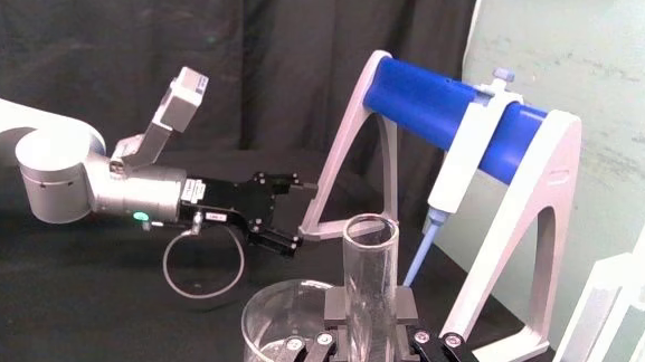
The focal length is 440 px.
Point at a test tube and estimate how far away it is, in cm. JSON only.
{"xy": [370, 234], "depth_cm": 13.1}
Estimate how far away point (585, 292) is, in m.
0.327
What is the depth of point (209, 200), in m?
0.464
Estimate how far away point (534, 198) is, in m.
0.366
